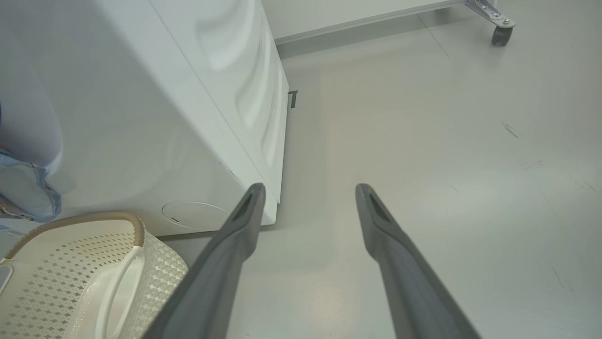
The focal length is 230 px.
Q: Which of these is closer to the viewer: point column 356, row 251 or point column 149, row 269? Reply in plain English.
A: Comparing point column 356, row 251 with point column 149, row 269, the nearer to the camera is point column 149, row 269.
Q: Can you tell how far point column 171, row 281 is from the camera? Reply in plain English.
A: From the look of it, point column 171, row 281 is 33 centimetres from the camera.
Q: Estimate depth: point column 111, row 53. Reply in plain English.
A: The scene depth at point column 111, row 53 is 17 centimetres.
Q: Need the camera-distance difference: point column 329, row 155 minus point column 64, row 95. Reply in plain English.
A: Subtracting the depth of point column 64, row 95 from that of point column 329, row 155 gives 30 centimetres.
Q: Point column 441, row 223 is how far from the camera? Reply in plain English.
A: The depth of point column 441, row 223 is 34 centimetres.
